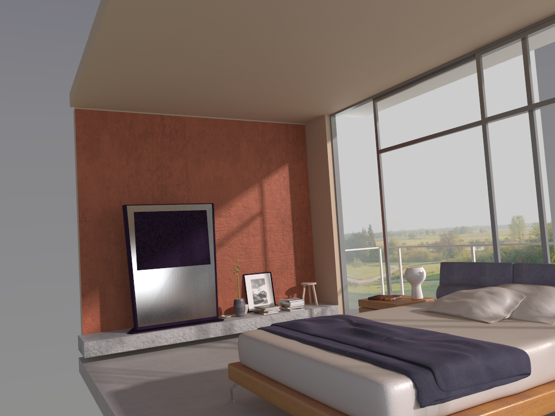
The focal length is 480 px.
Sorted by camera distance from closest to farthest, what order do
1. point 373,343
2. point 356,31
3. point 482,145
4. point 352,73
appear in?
point 373,343 → point 356,31 → point 352,73 → point 482,145

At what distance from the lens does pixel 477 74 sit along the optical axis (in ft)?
16.6

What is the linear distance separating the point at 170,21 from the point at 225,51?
78cm

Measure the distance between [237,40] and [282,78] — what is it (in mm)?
1201

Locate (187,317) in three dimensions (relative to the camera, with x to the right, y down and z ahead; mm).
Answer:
(-1155, 1405, 6151)

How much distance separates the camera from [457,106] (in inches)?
916

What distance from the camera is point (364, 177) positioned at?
2394 centimetres

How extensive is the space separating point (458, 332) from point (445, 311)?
2.37ft

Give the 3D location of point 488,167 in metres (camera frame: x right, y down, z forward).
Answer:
(2.18, -0.42, 4.97)

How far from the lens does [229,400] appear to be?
398 cm

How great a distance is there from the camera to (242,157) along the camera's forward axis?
286 inches

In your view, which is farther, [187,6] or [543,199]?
[543,199]

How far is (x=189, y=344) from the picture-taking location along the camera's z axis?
249 inches

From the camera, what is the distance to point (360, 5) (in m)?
3.91

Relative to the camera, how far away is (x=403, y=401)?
2380 millimetres

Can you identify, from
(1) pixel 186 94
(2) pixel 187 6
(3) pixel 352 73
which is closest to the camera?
(2) pixel 187 6

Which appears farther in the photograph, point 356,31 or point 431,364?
point 356,31

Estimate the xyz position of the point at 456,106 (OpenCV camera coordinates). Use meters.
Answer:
(8.65, -4.90, 23.29)

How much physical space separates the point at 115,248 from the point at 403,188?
19.2 meters

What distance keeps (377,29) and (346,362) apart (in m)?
3.04

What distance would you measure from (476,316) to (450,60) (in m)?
2.95

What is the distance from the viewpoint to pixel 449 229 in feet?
75.6

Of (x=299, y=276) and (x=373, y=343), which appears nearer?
(x=373, y=343)
